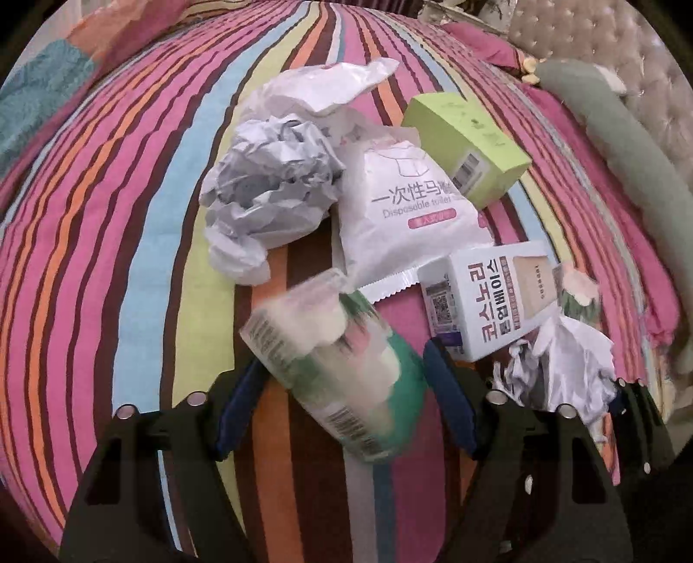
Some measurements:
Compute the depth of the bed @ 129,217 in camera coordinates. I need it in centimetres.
The bed @ 129,217 sits about 12.5 centimetres away.
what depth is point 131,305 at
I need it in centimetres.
Approximately 10.6 centimetres.
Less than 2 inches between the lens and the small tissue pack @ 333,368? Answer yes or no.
No.
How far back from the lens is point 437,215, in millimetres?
It's about 124 millimetres away.
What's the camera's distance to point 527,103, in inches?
15.7 inches, roughly.
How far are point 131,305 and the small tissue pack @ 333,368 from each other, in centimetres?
Around 11.2 centimetres.
